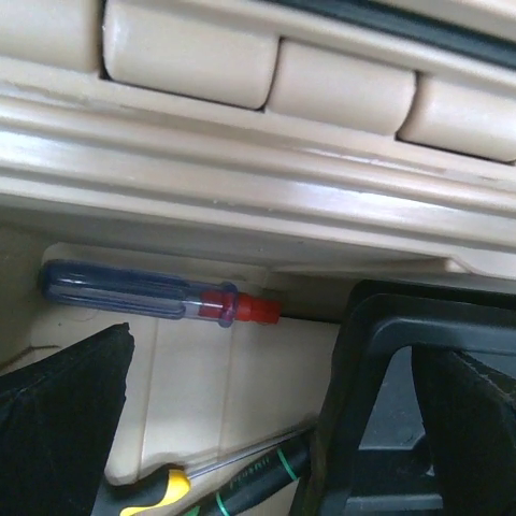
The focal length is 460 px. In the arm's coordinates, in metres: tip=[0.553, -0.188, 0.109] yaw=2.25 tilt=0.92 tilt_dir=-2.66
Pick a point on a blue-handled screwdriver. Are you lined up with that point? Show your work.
Blue-handled screwdriver: at (146, 296)
Going straight down, the gripper lands at: (241, 322)
Offset right in the image ≈ -0.043 m
Offset up in the image ≈ 0.013 m
Image right, in the arm's axes = (cos(yaw), sin(yaw)) = (cos(2.25), sin(2.25)) = (-0.628, 0.778)
Image up, in the arm's axes = (-sin(yaw), cos(yaw)) = (-0.778, -0.628)
Move = offset right * image right + offset up * image up = -0.043 * (-0.628, 0.778) + 0.013 * (-0.778, -0.628) = (0.017, -0.042) m
New position = tip + move = (0.553, -0.188) + (0.017, -0.042) = (0.570, -0.230) m
Length of the move = sqrt(0.017^2 + (-0.042)^2) = 0.045 m
Lined up (within 0.02 m)? 0.045 >= 0.02, so no
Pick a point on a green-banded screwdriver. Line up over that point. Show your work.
Green-banded screwdriver: at (264, 473)
Going straight down, the gripper lands at: (241, 322)
Offset right in the image ≈ 0.011 m
Offset up in the image ≈ -0.069 m
Image right, in the arm's axes = (cos(yaw), sin(yaw)) = (cos(2.25), sin(2.25)) = (-0.628, 0.778)
Image up, in the arm's axes = (-sin(yaw), cos(yaw)) = (-0.778, -0.628)
Move = offset right * image right + offset up * image up = 0.011 * (-0.628, 0.778) + (-0.069) * (-0.778, -0.628) = (0.047, 0.052) m
New position = tip + move = (0.553, -0.188) + (0.047, 0.052) = (0.600, -0.136) m
Length of the move = sqrt(0.047^2 + 0.052^2) = 0.070 m
Already lined up (within 0.02 m)? 0.070 >= 0.02, so no
